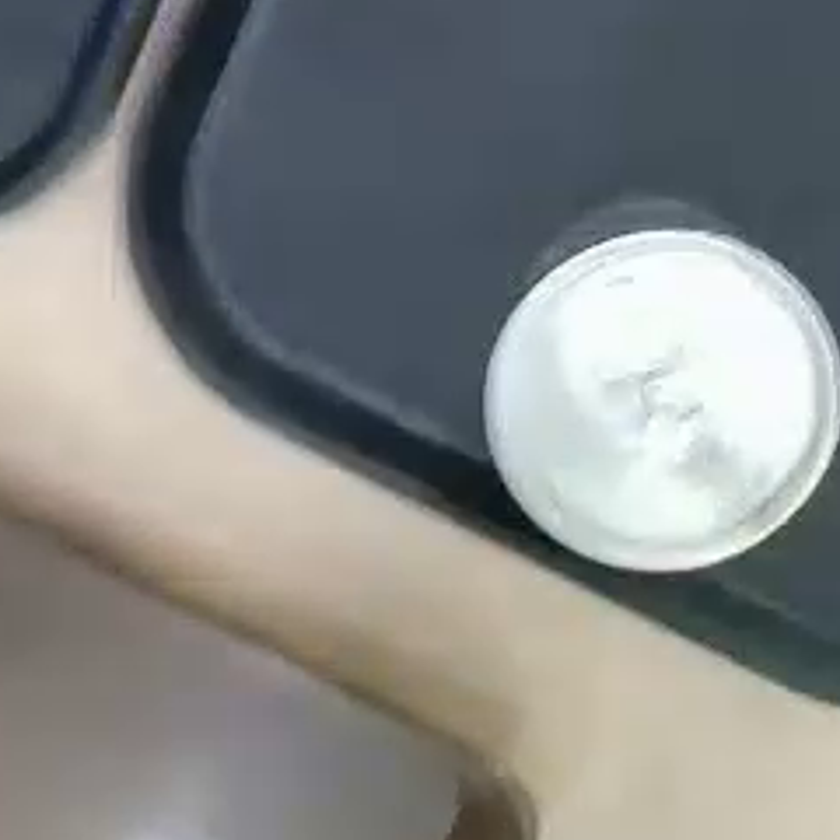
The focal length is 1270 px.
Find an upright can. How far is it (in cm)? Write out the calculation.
Location: (663, 393)
Edges: (663, 229), (663, 572)
Apparent size = 572 - 229 = 343 px
Physical size ~ 5.1 cm
Distance = focal length * physical size / apparent size = 1270 * 5.1 / 343 = 18.9 cm
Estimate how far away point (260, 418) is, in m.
0.30
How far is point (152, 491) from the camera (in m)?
0.32
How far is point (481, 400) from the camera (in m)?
0.31
